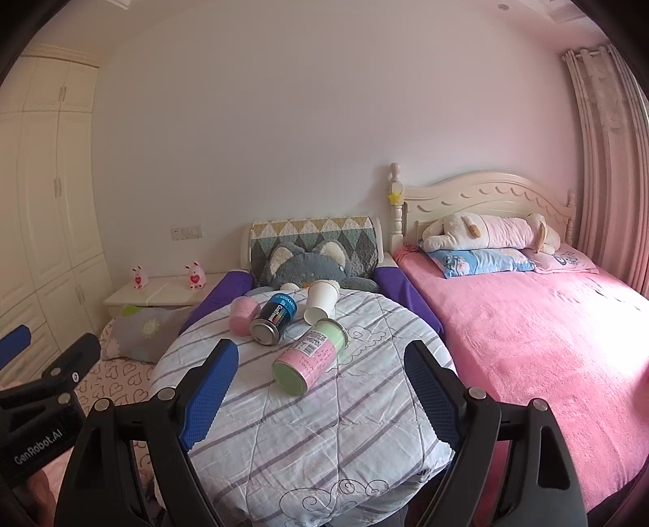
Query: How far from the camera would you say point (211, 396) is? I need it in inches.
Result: 3.2 in
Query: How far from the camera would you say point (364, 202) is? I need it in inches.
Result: 53.6 in
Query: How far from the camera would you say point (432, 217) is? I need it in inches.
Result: 52.6 in
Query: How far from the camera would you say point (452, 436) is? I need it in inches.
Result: 2.4 in
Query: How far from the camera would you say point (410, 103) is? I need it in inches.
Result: 44.3 in
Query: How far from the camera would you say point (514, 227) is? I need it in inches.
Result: 44.8 in
